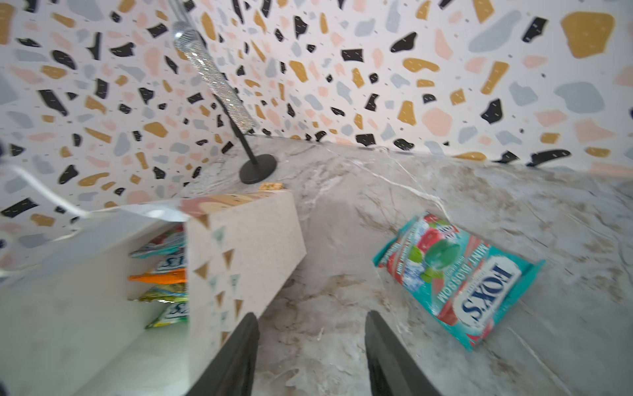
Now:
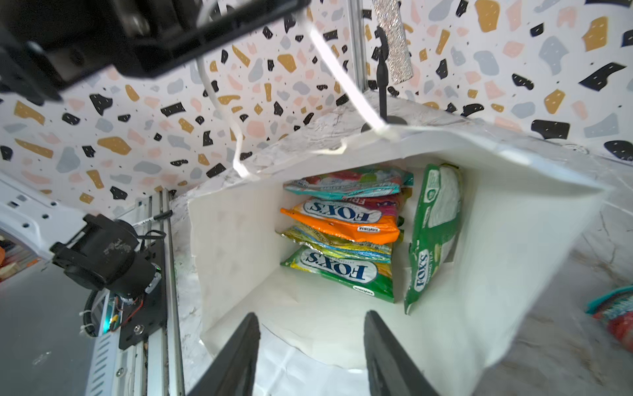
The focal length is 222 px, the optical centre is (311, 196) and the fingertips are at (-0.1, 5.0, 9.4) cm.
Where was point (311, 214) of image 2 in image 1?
[160, 271]
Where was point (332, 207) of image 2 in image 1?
[182, 258]
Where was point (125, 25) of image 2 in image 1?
out of view
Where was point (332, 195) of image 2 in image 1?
[169, 249]
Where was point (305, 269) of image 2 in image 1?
[167, 322]
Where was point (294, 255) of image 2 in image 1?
[160, 314]
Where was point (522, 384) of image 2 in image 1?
[348, 336]
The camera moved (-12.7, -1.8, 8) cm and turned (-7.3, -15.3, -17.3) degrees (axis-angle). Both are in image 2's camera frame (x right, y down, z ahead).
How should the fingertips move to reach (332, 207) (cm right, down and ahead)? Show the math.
Same point in image 1: (182, 258)
Lens distortion: small
With the camera's turn undone = (182, 258) rotated by (7.3, 15.3, 17.3) degrees = (246, 196)
Shift in x = 246 − 332 = -86 px
Pixels from centre = 246 − 311 = -65 px
Depth = (focal length × move right − pixels from centre × move ahead) / shift = (222 × (-12.7) − (-65) × 8) / (-86) = (-2819.4 − (-520)) / (-86) = -2299.4 / (-86) = 26.7 cm
Right of the camera = (x − centre x) × depth / focal length = (332 − 311) × 26.7 / 222 = 2.5 cm
Down from the camera = (y − centre y) × depth / focal length = (207 − 196) × 26.7 / 222 = 1.3 cm
Offset = (right, down, depth) − fingertips = (2.5, 1.3, 26.7) − (-0.1, 5.0, 9.4) = (2.6, -3.7, 17.3) cm
Between the fingers? no
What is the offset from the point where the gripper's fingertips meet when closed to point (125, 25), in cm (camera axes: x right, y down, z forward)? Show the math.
Same point in image 1: out of view, so can't triangulate
Depth ≈ 8.6 cm
Right of the camera ≈ -7.3 cm
Down from the camera ≈ -6.2 cm
Offset = (right, down, depth) − fingertips = (-7.3, -6.2, 8.6) − (-0.1, 5.0, 9.4) = (-7.2, -11.2, -0.8) cm
Between the fingers? no
